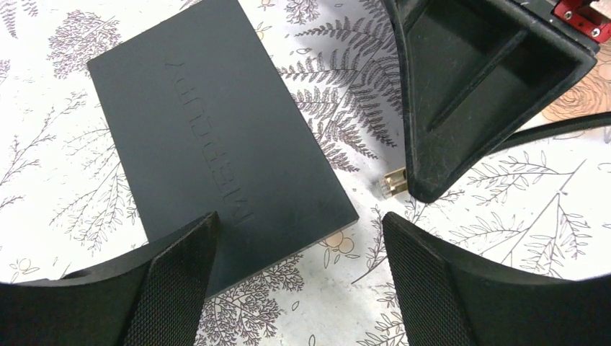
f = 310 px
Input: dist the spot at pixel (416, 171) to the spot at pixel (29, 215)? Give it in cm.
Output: 23.5cm.
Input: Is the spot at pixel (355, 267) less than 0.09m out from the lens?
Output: No.
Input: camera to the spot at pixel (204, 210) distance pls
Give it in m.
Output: 0.156m.
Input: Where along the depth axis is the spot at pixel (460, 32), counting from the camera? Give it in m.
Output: 0.118m.
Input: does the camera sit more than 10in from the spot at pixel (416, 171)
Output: No.
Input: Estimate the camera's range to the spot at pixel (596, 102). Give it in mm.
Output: 167mm.
